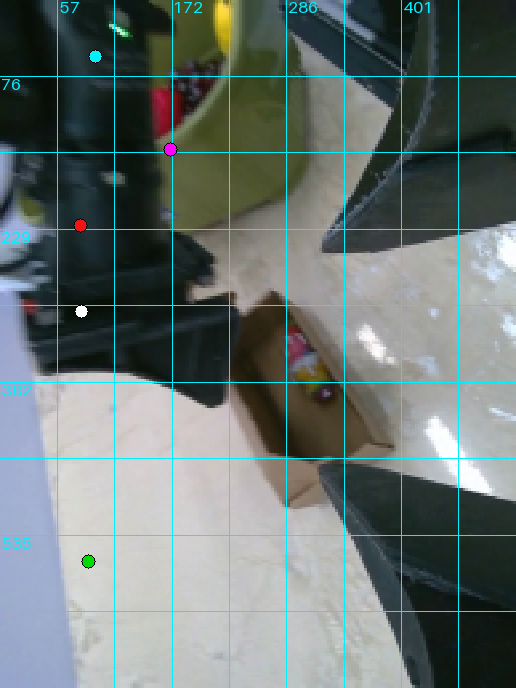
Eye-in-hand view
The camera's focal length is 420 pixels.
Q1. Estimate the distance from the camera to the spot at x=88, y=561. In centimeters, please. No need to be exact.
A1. Around 55 cm

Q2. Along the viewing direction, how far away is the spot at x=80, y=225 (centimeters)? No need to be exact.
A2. Around 19 cm

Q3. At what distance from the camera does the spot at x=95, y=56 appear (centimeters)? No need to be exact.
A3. Around 16 cm

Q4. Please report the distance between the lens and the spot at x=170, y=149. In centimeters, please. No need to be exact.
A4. Around 38 cm

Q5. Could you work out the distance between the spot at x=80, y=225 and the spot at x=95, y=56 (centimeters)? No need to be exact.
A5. Around 7 cm

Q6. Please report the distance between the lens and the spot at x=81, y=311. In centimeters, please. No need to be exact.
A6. Around 19 cm

